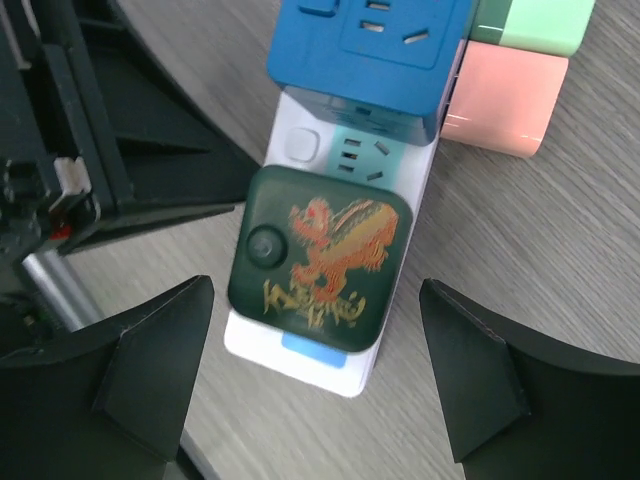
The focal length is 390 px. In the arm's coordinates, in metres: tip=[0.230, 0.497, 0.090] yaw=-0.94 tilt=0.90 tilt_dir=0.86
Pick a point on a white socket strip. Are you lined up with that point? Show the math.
White socket strip: pixel (301, 140)
Going straight down, the gripper lands at: (314, 286)
Error right in the picture ~ -0.019 m
Error up in the picture ~ 0.066 m
Picture right, in the arm's axes = (cos(yaw), sin(yaw)) = (cos(-0.94), sin(-0.94)) = (0.590, -0.808)
Picture up, in the arm's axes = (-sin(yaw), cos(yaw)) = (0.808, 0.590)
Move = error right * picture right + error up * picture up = -0.019 * (0.590, -0.808) + 0.066 * (0.808, 0.590) = (0.042, 0.054) m
Target = tip + move = (0.230, 0.497) + (0.042, 0.054) = (0.272, 0.551) m
Length of the move = sqrt(0.042**2 + 0.054**2) = 0.068 m
Lined up (within 0.02 m)? 0.068 >= 0.02, so no
